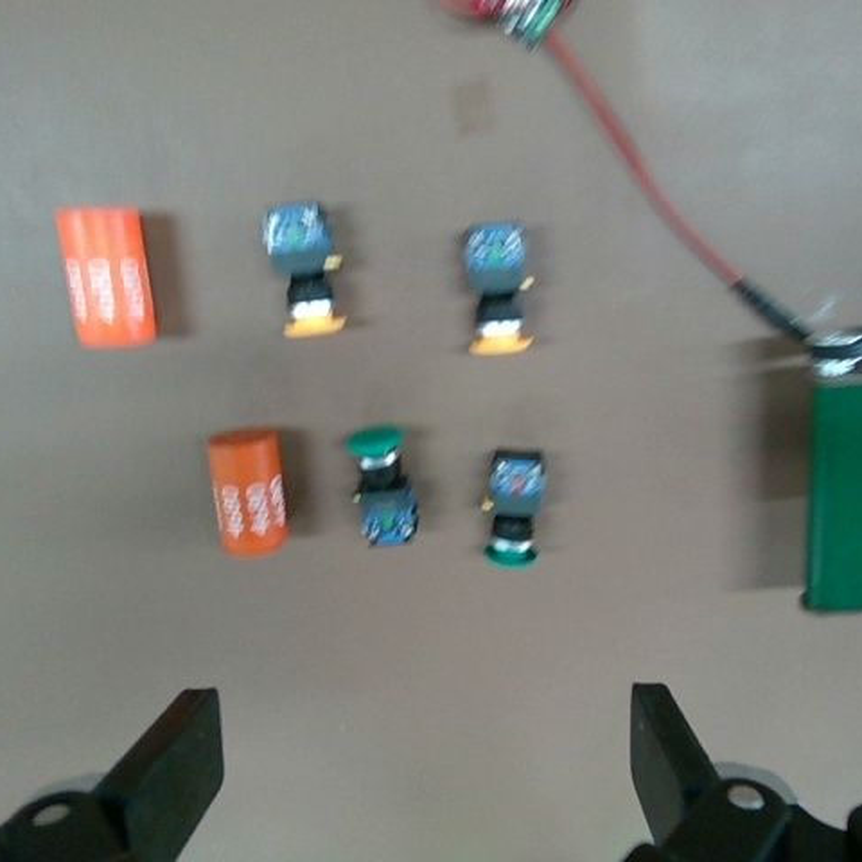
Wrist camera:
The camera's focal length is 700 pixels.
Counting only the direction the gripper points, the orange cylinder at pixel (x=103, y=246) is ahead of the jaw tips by 26.4 centimetres.
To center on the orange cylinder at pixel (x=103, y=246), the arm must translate left.
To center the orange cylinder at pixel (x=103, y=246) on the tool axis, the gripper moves 21.3 centimetres left and 15.5 centimetres up.
